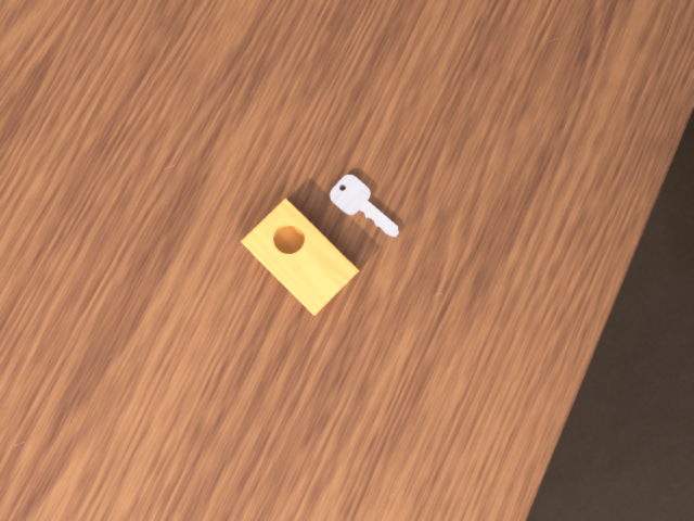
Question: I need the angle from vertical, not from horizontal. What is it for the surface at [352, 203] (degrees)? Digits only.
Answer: 90

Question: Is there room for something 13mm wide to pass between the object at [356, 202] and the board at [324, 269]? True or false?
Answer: true

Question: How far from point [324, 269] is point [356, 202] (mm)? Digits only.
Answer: 46

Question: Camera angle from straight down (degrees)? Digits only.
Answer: 7

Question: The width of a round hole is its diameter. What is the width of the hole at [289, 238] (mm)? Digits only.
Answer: 18

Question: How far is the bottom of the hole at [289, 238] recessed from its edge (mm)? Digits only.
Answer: 8

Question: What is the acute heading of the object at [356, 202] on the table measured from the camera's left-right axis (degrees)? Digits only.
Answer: 41

